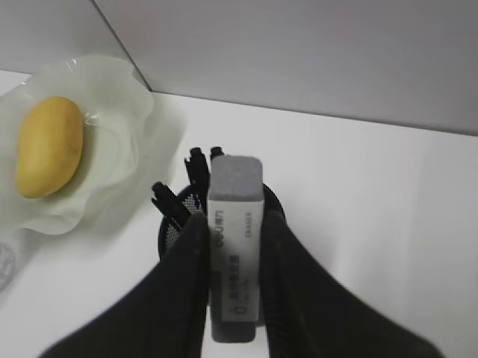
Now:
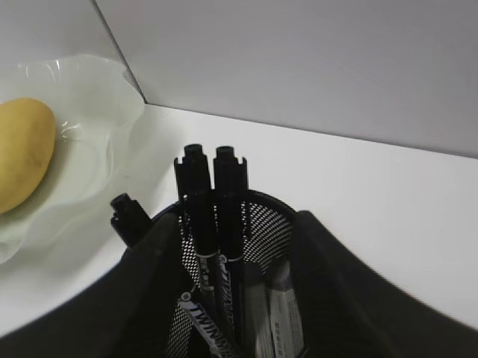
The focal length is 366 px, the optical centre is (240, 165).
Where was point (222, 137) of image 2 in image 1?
[215, 119]
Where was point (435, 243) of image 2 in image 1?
[373, 193]
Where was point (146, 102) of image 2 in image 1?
[150, 90]
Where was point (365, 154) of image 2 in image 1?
[327, 127]
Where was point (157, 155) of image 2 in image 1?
[166, 137]
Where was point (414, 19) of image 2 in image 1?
[350, 35]
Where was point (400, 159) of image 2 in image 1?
[353, 131]
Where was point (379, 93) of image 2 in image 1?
[333, 83]
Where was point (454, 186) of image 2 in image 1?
[390, 150]
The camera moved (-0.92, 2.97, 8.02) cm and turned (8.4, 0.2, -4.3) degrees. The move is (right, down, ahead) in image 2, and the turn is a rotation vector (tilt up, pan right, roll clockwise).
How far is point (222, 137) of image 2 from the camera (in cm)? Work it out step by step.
In image 1: (215, 119)
Lens distortion: small
Without the rotation = (215, 119) rotated by (-8.4, -0.2, 4.3) degrees = (215, 171)
Disparity in y = 171 - 137 = 34 px
Pixels from centre = 171 - 165 = 6 px
Depth = (focal length × move down - pixels from centre × move ahead) / disparity = (366 × 2.97 - 6 × 8.02) / 34 = (1087.02 - 48.12) / 34 = 1038.9 / 34 = 30.6 cm
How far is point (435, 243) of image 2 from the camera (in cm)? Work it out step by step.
In image 1: (373, 193)
Lens distortion: small
Without the rotation = (373, 193) rotated by (-8.4, -0.2, 4.3) degrees = (370, 258)
Disparity in x = 370 - 435 = -65 px
Pixels from centre = 370 - 240 = 130 px
Depth = (focal length × move right - pixels from centre × move ahead) / disparity = (366 × (-0.92) - 130 × 8.02) / (-65) = (-336.72 - 1042.6) / (-65) = -1379.32 / (-65) = 21.2 cm
